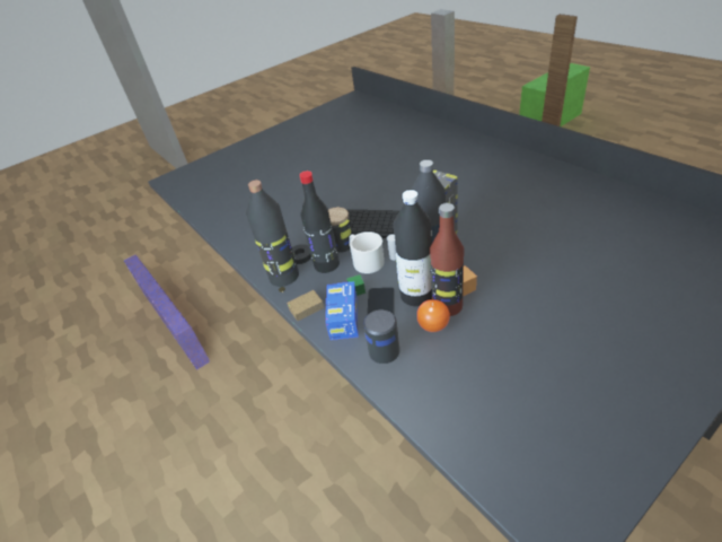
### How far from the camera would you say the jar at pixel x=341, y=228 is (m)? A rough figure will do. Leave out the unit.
1.4

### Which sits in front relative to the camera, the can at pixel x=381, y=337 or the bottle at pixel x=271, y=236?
can

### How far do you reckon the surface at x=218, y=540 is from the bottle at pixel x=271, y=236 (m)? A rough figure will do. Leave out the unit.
1.2

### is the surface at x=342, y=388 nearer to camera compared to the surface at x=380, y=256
no

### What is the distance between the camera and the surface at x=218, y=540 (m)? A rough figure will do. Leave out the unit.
1.7

